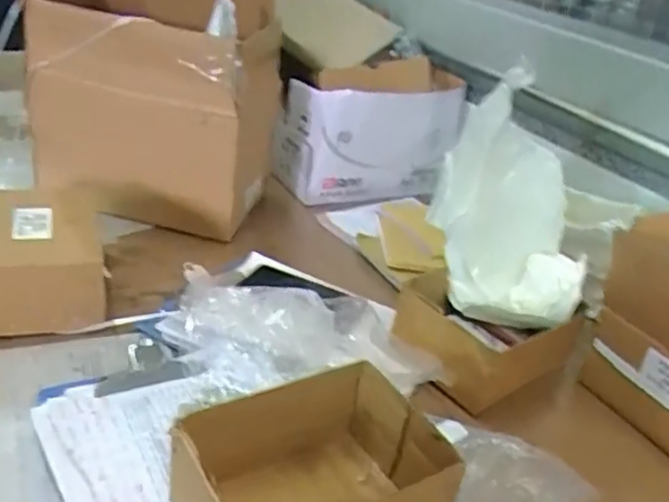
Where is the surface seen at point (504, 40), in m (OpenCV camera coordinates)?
(0.300, -0.371, 1.165)

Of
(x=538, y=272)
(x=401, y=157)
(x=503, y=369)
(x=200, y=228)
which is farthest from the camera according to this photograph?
(x=401, y=157)

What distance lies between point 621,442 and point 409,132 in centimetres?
57.0

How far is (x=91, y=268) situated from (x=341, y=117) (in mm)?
462

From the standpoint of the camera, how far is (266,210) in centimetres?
108.3

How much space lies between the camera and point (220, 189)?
1.189m

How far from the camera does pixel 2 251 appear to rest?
734 mm

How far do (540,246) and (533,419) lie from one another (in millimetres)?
213

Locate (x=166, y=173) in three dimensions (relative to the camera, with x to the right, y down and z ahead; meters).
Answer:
(-0.299, -0.138, 1.175)

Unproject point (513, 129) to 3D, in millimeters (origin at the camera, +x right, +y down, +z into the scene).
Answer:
(213, -145, 786)

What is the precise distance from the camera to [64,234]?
0.764 m

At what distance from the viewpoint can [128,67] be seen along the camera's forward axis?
832mm

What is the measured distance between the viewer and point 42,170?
128.7 centimetres

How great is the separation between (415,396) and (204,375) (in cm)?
23.7

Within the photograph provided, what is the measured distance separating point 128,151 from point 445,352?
672 mm

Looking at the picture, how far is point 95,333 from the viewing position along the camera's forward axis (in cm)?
76.5

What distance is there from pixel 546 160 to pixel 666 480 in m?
0.374

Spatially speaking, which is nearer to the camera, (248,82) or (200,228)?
(248,82)

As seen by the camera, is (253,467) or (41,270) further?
(41,270)

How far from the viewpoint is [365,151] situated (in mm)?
1094

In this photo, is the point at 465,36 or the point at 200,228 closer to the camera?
the point at 200,228

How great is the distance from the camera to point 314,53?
1105 millimetres

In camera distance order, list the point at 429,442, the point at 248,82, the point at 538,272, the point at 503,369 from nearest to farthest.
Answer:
the point at 429,442 → the point at 503,369 → the point at 538,272 → the point at 248,82
